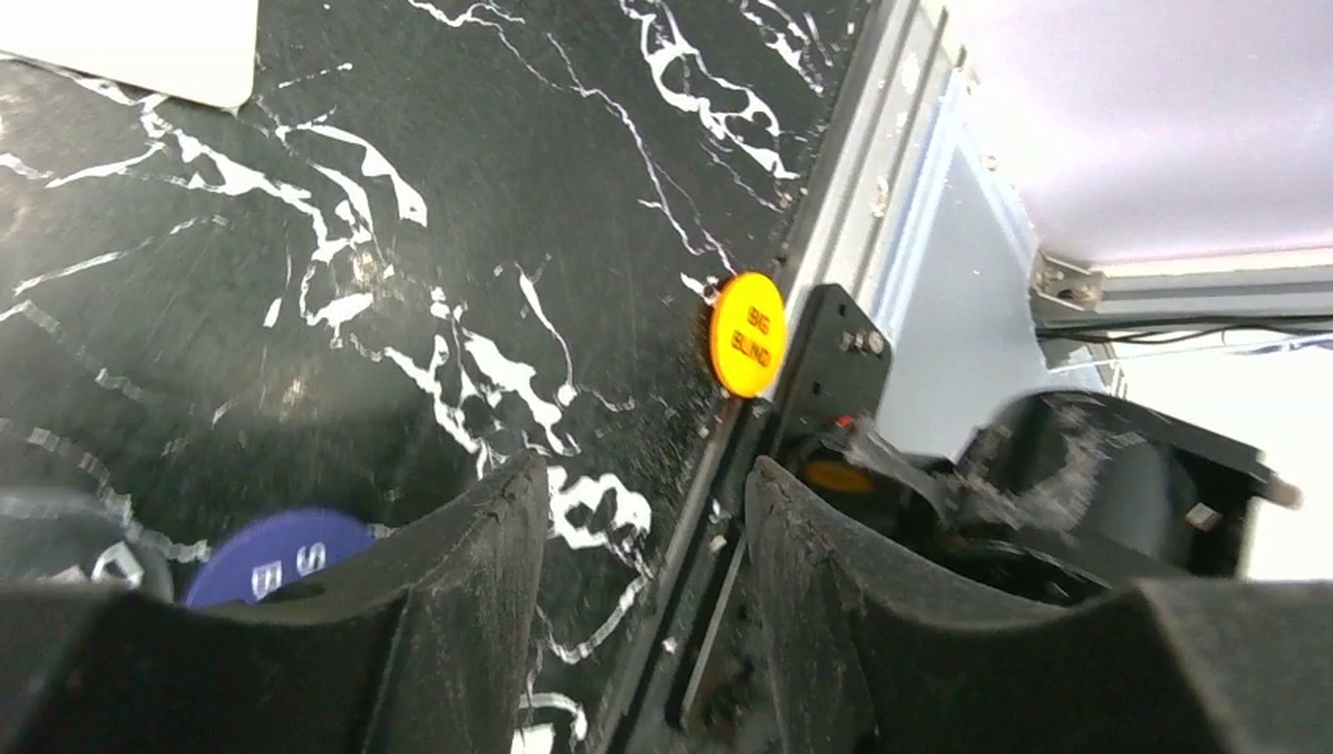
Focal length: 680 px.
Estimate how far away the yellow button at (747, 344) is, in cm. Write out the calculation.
True span ≈ 5.0 cm
Endpoints: (747, 272), (747, 399)
Span in pixels = 399 − 272 = 127 px
Depth = focal length × true span ÷ span in pixels = 680 × 5.0 ÷ 127 = 26.8 cm
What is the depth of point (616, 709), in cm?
23.5
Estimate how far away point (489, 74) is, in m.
0.192
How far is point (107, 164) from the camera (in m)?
0.135
